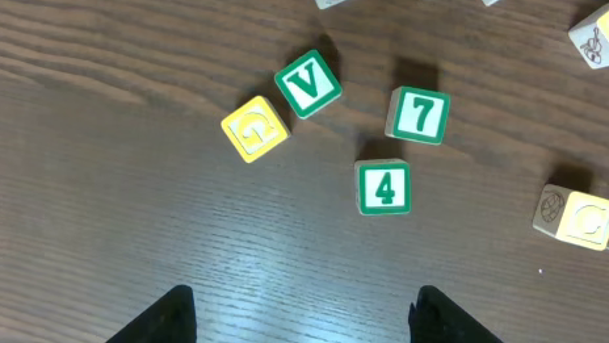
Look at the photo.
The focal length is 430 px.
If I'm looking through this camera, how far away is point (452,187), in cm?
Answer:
Approximately 28.2 cm.
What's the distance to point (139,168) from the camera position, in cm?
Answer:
Looks like 28.9 cm.
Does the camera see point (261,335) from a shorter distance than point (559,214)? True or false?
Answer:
False.
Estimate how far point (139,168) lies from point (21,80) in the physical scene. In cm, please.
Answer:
approx 10.2 cm
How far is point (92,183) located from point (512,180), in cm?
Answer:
Around 28.2 cm, point to point.
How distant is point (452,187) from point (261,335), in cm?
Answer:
Approximately 16.4 cm.
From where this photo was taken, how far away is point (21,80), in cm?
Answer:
28.6 cm, roughly.
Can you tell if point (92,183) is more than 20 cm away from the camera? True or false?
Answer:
True.
